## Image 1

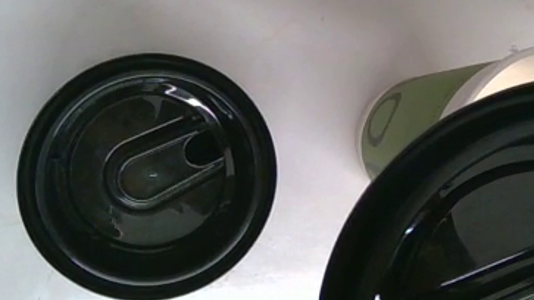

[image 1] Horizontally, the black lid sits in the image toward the left.
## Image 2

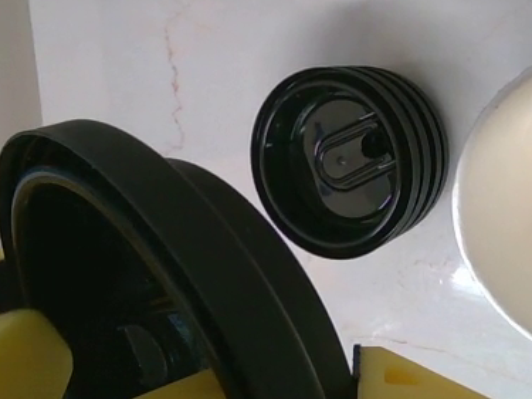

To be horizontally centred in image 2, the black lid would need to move left.
